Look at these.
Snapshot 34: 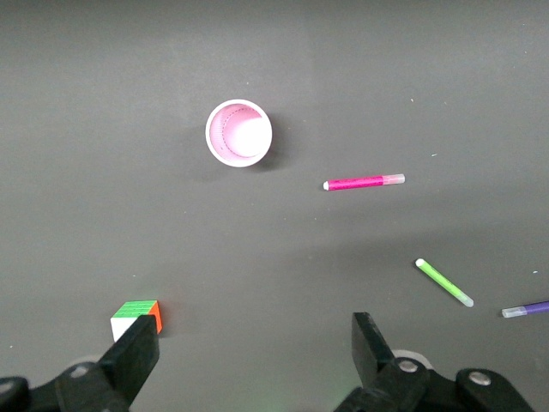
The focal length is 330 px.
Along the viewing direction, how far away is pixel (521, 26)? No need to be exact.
0.50 meters from the camera.
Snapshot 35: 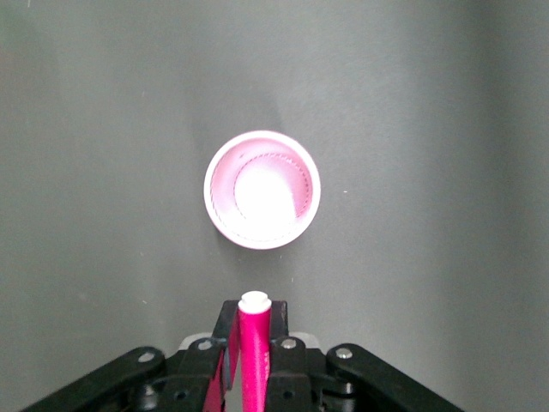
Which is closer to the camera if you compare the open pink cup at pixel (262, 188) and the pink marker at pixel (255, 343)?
I'd say the pink marker.
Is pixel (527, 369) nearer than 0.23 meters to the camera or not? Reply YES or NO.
NO
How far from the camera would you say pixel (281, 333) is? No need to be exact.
Looks like 0.13 meters.
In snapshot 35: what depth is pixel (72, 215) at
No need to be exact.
I'd say 0.36 meters.
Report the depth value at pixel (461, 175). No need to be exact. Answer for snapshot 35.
I'd estimate 0.34 meters.
